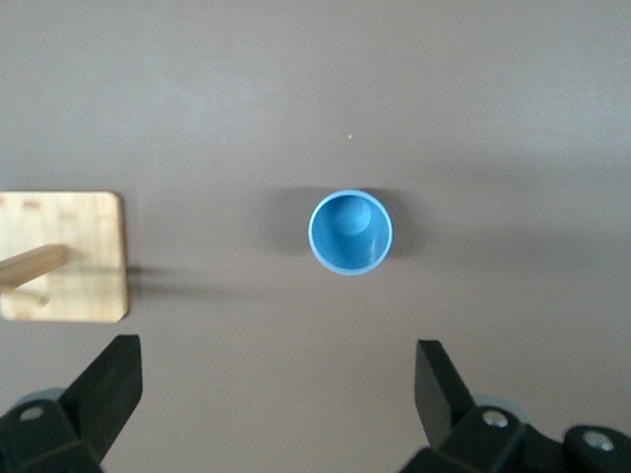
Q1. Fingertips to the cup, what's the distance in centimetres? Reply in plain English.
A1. My estimate: 37.9 centimetres.

